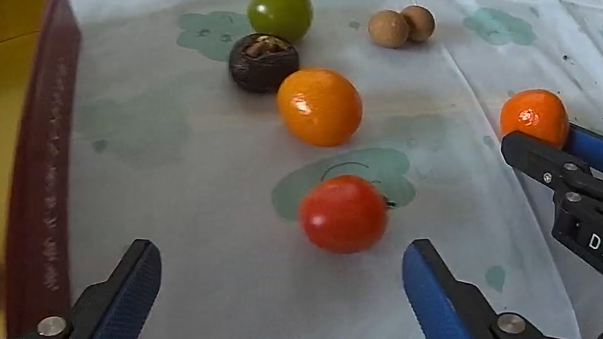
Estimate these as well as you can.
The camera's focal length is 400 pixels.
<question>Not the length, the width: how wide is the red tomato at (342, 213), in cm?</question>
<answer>3.1 cm.</answer>
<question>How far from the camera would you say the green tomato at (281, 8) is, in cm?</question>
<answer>20.3 cm.</answer>
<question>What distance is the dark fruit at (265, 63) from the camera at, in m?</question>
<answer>0.190 m.</answer>
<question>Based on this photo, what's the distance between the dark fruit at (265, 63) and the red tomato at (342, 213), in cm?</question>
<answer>8.7 cm.</answer>
